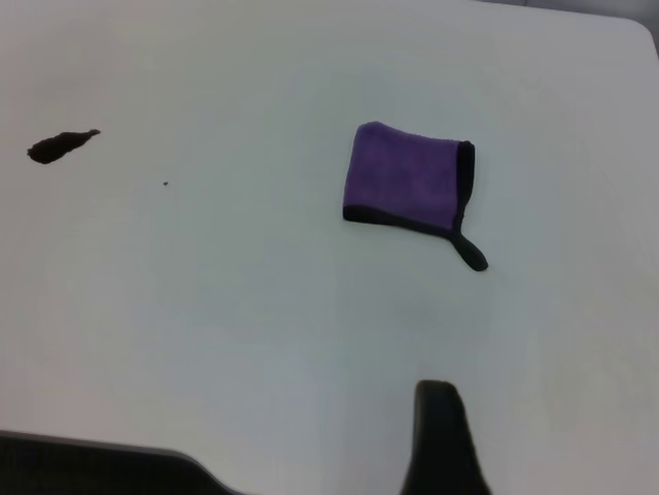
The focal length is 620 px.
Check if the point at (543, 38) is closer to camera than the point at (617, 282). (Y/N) N
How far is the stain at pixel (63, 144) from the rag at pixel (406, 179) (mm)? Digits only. 332
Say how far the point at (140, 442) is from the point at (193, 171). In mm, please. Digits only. 258
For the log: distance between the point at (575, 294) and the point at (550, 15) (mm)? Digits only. 385
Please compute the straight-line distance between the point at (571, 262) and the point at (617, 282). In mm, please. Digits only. 40
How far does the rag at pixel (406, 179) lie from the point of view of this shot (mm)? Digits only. 587
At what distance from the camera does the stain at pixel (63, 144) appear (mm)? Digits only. 611
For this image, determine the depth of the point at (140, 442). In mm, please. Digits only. 459
